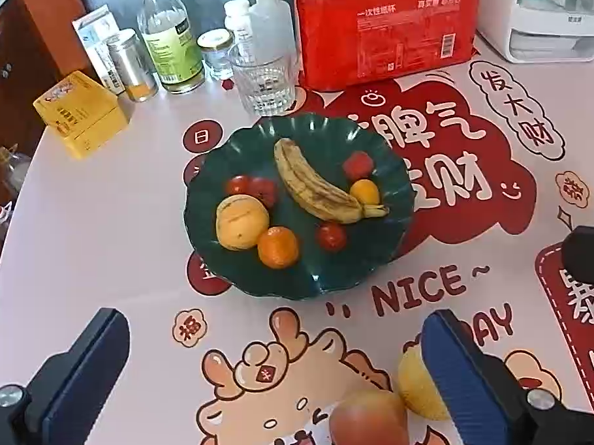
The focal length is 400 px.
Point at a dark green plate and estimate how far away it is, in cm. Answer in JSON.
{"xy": [329, 142], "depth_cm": 46.4}
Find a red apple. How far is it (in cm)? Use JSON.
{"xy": [369, 421], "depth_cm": 24.1}
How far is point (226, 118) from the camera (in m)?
0.545
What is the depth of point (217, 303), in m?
0.380
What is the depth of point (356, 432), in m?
0.238
